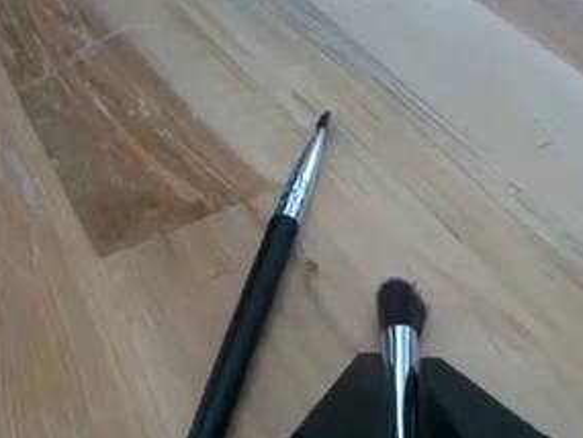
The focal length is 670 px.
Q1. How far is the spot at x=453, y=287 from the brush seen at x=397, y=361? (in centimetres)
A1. 3 cm.

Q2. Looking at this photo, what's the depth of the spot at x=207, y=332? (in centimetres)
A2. 12 cm.

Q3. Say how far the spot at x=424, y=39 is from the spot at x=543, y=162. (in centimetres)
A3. 6 cm.

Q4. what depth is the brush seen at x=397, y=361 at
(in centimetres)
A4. 10 cm.

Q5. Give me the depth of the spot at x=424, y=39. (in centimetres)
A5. 19 cm.

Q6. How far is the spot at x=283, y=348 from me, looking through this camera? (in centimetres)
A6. 12 cm.

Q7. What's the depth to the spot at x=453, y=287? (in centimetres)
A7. 13 cm.

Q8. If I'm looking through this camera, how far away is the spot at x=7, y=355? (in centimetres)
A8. 12 cm.

